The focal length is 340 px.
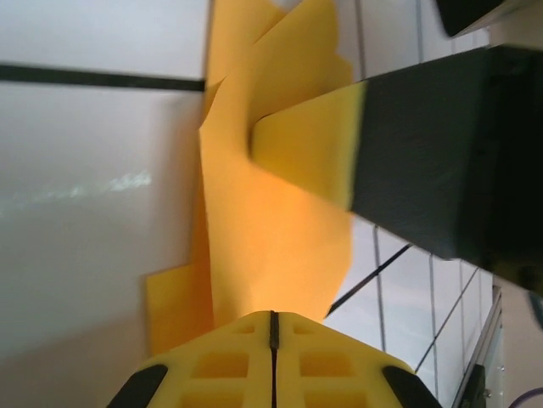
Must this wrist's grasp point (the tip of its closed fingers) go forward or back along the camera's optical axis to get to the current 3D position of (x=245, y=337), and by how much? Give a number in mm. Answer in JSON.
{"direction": "back", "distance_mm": 19}

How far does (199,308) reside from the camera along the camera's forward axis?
10.4 cm

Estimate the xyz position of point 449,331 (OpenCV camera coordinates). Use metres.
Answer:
(0.176, 0.122, 0.326)

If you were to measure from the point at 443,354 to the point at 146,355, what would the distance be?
0.312 meters

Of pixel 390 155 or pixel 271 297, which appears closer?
pixel 390 155

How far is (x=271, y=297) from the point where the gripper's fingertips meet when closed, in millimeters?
34

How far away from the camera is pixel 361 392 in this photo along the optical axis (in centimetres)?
5.7

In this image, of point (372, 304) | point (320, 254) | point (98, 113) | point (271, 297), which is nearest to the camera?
point (98, 113)

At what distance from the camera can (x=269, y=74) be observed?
0.402 feet

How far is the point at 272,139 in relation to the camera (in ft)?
0.355

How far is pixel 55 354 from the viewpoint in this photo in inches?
2.93

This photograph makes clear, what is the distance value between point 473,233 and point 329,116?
2.13 inches

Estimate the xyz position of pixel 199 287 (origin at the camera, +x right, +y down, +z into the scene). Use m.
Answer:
(-0.022, 0.025, 0.104)

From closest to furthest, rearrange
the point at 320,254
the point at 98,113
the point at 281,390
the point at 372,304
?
the point at 281,390, the point at 98,113, the point at 320,254, the point at 372,304

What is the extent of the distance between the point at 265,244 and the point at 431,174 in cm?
6.1

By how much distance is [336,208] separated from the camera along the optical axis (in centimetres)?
16.0

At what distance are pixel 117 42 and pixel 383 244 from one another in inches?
6.95

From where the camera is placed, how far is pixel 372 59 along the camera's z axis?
191 millimetres

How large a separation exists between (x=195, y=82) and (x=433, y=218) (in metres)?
0.080

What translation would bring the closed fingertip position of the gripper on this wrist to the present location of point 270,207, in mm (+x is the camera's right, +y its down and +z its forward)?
(-1, -34, 32)

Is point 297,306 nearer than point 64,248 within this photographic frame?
No

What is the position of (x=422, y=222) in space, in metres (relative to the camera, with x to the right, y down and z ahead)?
(0.042, 0.005, 0.093)

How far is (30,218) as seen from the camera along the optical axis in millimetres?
71

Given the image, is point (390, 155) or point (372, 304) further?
point (372, 304)

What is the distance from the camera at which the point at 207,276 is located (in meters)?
0.106

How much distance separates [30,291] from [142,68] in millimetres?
60

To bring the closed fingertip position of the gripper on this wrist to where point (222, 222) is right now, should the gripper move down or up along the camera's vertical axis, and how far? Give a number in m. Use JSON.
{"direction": "up", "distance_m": 0.029}
